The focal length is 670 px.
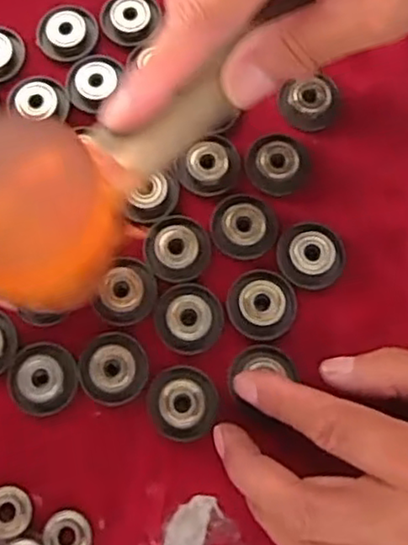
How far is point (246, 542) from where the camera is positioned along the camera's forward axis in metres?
0.321

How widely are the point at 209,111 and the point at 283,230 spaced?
10.6 cm

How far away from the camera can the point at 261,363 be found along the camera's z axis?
12.65 inches

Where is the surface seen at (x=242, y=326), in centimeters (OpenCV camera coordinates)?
(1.8, 2.5, 33.0)

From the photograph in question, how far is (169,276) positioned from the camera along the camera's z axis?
13.22 inches

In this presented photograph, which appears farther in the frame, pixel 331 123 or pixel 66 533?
pixel 331 123

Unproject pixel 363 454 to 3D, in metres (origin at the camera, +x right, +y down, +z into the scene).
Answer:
(0.061, 0.069, 0.274)

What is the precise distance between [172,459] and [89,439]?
4.0 cm

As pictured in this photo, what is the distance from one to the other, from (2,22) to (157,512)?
26.6 cm

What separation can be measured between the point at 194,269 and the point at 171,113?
110 millimetres

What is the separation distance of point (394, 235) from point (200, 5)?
17.8 centimetres

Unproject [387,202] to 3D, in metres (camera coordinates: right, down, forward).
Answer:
(0.094, -0.037, 0.351)

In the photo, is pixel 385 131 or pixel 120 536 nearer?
pixel 120 536

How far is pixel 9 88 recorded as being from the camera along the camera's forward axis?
349mm

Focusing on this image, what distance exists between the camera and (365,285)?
34.8cm

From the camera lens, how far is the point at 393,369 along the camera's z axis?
1.006 ft

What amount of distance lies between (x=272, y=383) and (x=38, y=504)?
121 mm

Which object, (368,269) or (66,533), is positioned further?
(368,269)

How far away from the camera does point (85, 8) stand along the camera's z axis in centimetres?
36.0

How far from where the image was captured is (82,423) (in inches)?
13.11

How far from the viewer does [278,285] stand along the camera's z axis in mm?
331
